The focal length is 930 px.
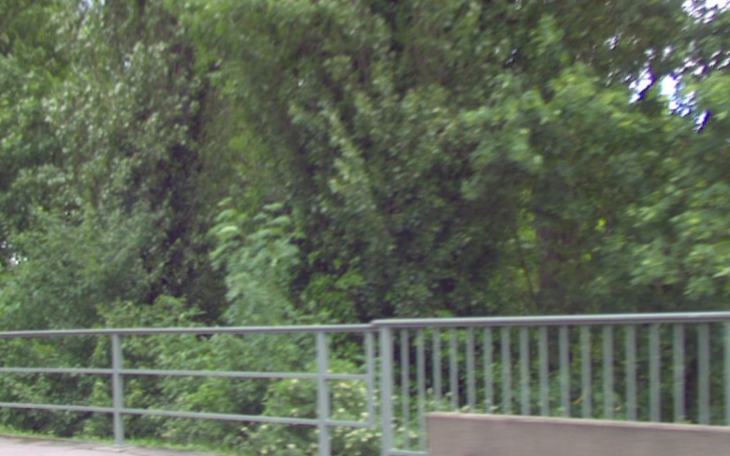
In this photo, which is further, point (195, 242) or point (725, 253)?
point (195, 242)

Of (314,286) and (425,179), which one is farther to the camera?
(314,286)

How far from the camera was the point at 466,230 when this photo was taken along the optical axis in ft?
37.0

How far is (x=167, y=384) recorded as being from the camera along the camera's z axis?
37.2 feet

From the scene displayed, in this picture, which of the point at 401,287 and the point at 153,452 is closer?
the point at 153,452

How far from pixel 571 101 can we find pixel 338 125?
2449 millimetres

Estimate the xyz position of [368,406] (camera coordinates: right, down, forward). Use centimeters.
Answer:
(3, 168, 907)

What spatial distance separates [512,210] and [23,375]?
22.0 ft

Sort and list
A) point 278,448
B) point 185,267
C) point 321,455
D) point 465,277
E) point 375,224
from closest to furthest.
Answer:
1. point 321,455
2. point 278,448
3. point 375,224
4. point 465,277
5. point 185,267

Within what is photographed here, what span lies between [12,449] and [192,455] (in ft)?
6.29

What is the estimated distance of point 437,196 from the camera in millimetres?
11038

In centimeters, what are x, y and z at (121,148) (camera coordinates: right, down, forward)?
(-411, -135, 1559)

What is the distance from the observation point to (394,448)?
9151 millimetres

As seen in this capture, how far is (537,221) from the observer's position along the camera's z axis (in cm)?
1120

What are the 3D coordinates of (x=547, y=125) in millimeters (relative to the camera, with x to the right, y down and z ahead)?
(1898, -1048, 10756)

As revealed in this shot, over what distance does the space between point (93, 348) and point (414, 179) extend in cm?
602

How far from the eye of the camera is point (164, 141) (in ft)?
48.1

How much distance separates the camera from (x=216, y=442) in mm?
8893

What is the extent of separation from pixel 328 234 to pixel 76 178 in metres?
5.31

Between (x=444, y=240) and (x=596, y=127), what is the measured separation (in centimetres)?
275

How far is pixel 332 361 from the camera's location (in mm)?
9702

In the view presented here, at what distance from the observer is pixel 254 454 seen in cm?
809

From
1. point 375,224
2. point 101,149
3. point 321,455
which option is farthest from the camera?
point 101,149
